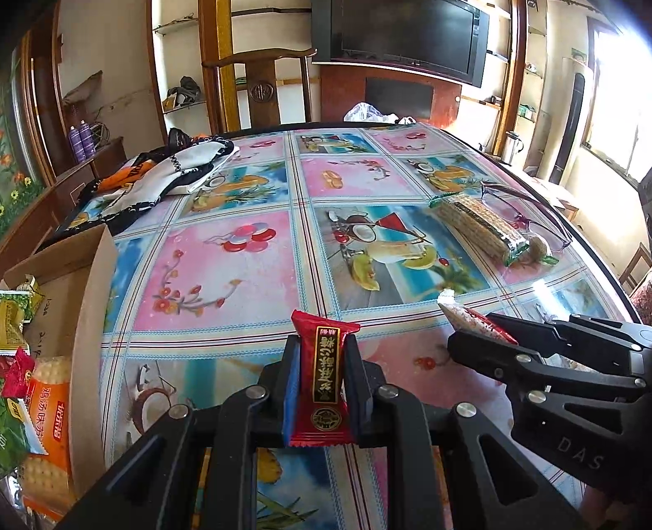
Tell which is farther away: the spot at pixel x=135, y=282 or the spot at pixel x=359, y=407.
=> spot at pixel x=135, y=282
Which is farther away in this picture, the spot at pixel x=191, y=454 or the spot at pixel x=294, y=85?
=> spot at pixel x=294, y=85
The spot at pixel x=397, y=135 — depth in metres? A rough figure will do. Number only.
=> 0.46
